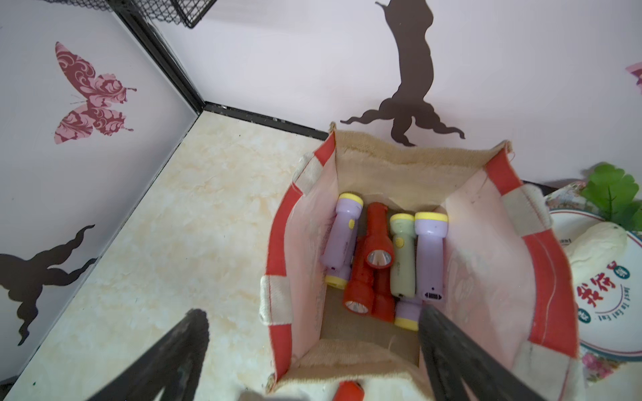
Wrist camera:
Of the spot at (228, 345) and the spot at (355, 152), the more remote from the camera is the spot at (228, 345).
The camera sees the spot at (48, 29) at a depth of 15.5 in.
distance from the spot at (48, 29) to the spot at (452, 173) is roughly 26.9 in
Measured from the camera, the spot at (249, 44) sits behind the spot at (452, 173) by 7.8 in.
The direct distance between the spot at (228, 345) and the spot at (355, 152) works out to 15.0 in.
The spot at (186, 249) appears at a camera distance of 19.1 in.
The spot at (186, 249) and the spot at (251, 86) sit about 15.0 in from each other.
